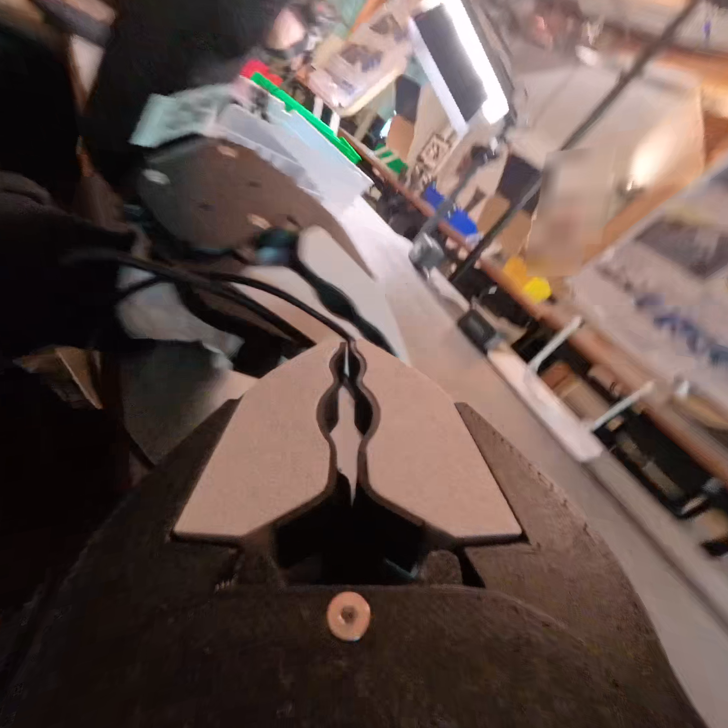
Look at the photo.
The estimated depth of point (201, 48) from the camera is 105 mm.
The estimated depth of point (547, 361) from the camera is 2090 mm.
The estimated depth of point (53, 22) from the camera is 529 mm.
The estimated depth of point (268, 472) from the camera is 74 mm.
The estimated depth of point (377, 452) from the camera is 81 mm.
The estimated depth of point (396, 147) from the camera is 2839 mm.
